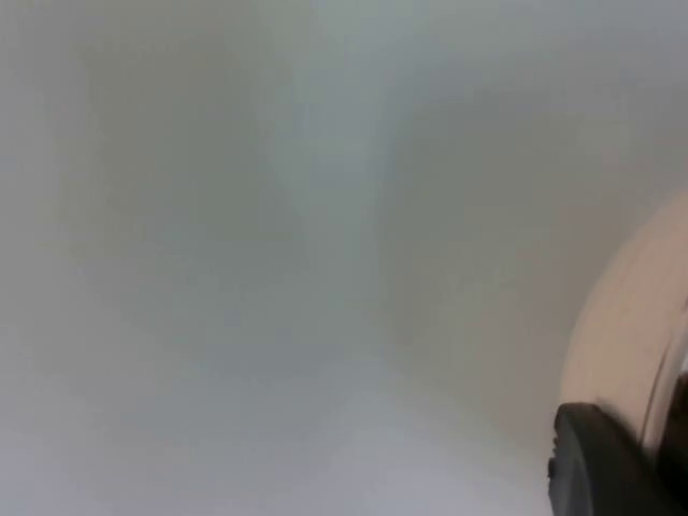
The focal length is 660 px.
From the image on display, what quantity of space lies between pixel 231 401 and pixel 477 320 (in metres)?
0.081

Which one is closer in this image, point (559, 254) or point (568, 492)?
point (568, 492)

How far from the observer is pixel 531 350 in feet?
0.692

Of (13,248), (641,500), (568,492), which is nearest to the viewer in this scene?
(641,500)

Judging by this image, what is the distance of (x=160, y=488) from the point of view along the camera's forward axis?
20.0cm

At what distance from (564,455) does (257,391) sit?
110 millimetres

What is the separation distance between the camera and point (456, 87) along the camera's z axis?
0.655 feet

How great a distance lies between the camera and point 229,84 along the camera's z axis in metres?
0.196

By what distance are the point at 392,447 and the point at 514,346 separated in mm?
50

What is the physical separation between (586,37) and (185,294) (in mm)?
146

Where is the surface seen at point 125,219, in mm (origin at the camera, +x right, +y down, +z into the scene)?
(-66, -15, 195)

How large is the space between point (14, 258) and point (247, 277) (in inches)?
2.62

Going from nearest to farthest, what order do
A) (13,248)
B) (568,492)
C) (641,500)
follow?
(641,500) < (568,492) < (13,248)

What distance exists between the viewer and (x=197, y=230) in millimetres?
197

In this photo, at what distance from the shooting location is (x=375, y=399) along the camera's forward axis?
0.679 feet

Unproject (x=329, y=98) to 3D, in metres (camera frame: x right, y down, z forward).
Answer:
(-0.006, -0.052, 0.199)

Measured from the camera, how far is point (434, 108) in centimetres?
19.9

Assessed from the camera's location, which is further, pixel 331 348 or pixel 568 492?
pixel 331 348

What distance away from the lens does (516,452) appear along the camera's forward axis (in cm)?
21.3

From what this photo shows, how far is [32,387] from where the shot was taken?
194mm

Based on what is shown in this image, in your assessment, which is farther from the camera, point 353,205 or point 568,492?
point 353,205

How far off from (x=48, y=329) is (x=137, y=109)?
6.9 cm

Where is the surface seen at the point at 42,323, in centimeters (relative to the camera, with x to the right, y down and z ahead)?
(-8.9, 1.6, 19.4)
